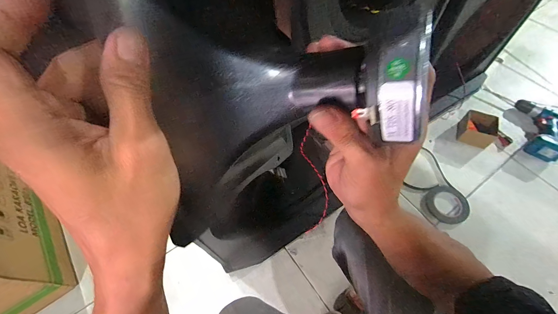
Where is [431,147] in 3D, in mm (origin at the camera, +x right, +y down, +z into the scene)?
(539, -34, 942)

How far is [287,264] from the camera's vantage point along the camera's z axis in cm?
75.5

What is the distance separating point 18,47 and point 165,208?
0.10m

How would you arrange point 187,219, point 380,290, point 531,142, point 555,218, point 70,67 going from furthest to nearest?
point 531,142, point 555,218, point 380,290, point 187,219, point 70,67

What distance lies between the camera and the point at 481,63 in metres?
1.03

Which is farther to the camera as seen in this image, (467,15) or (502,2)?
(502,2)

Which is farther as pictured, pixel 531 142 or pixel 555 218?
pixel 531 142

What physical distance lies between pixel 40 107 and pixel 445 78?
3.720 ft

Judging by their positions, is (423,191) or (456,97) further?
(456,97)

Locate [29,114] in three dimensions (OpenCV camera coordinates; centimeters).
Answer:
(-10.5, -1.8, 11.2)

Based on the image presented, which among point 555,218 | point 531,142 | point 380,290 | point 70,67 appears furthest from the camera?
point 531,142

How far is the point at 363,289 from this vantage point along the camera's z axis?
1.452ft

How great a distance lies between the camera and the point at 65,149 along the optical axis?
0.12 metres

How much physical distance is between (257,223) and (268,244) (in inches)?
2.74

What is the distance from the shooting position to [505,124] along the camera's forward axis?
3.260ft

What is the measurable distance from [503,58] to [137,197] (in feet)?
5.26

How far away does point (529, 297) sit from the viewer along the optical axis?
30.0 centimetres

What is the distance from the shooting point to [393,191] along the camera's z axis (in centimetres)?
20.8

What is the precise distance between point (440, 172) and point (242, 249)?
27.27 inches

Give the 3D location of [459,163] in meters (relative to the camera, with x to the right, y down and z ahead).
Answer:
(0.624, 0.021, 0.923)

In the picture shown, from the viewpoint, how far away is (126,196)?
0.427 ft

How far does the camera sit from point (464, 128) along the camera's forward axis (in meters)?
0.96

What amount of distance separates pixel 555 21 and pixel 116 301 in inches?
82.90
